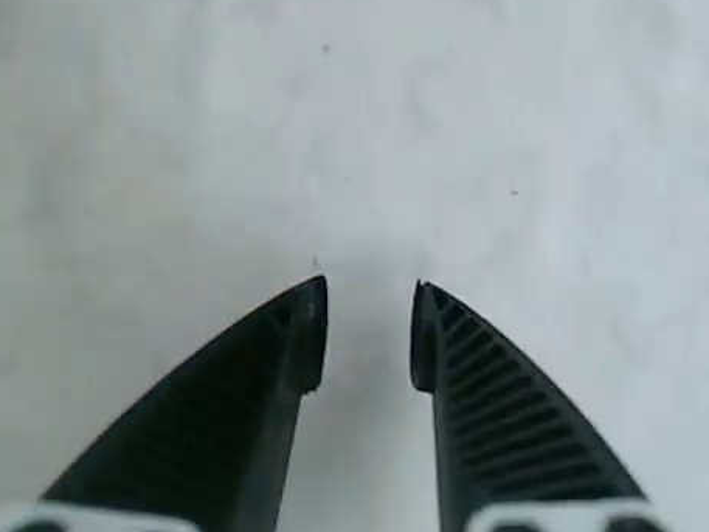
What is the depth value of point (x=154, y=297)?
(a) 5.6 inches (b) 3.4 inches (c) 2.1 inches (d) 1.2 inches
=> (a) 5.6 inches
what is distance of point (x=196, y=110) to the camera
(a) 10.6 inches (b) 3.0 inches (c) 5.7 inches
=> (c) 5.7 inches
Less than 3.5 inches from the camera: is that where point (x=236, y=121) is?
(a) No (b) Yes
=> (a) No
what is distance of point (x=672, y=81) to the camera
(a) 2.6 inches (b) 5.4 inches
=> (b) 5.4 inches
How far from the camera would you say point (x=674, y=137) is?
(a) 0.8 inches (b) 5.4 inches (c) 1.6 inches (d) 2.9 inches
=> (b) 5.4 inches
